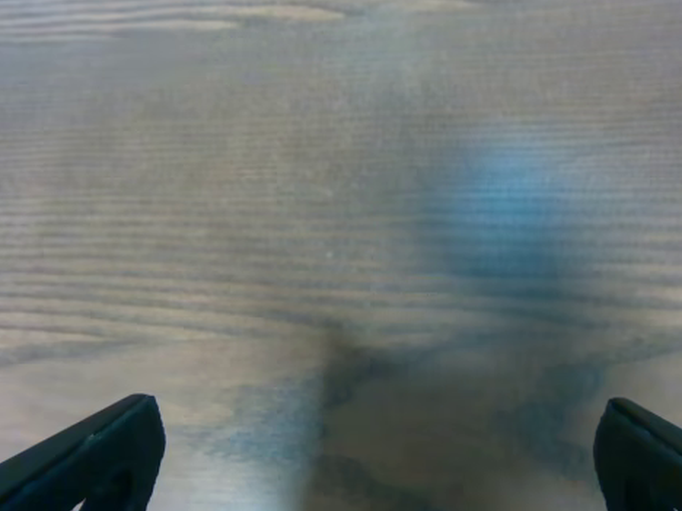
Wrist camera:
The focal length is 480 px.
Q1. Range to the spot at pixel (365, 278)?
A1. 19.5 centimeters

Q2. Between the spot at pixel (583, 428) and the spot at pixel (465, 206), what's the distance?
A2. 9.7 centimeters

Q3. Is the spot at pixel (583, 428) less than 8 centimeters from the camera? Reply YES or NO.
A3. NO

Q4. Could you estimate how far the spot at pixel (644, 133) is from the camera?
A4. 20.0 centimeters

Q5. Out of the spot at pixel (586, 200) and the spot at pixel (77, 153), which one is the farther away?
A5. the spot at pixel (77, 153)

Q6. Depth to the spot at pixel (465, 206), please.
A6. 20.0 centimeters

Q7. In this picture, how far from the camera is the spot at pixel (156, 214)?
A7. 22.5 centimeters

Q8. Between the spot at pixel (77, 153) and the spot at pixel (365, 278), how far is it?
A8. 16.5 centimeters

